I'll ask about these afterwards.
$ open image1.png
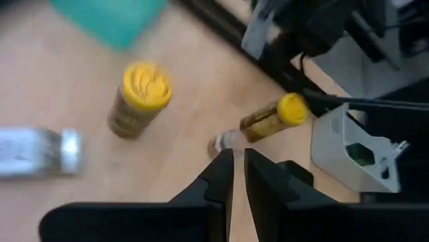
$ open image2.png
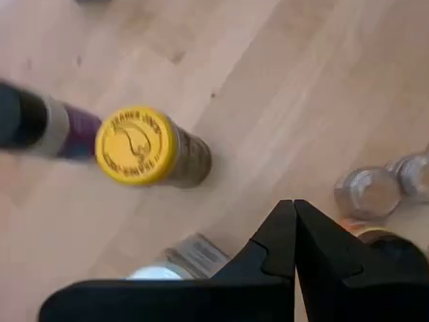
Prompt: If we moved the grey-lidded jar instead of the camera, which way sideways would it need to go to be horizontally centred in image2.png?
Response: left

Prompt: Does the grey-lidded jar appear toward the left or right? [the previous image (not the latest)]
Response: left

